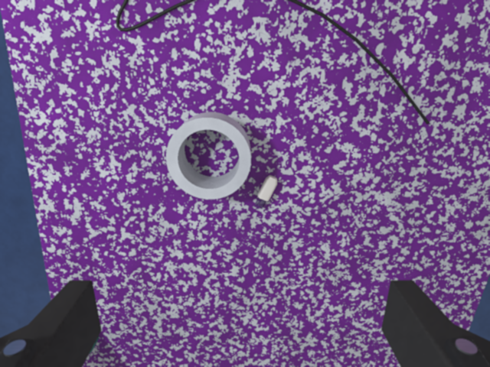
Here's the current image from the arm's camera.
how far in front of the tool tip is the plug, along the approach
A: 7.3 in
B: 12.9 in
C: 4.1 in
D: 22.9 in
B
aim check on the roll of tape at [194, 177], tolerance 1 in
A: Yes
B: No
B
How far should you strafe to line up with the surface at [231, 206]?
0.6 in left
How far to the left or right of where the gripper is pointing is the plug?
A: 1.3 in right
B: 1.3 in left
A
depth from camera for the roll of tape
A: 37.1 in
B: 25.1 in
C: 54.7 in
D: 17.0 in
D
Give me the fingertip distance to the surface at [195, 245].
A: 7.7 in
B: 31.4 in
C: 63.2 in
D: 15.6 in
D
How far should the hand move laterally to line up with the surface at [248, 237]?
0.3 in right
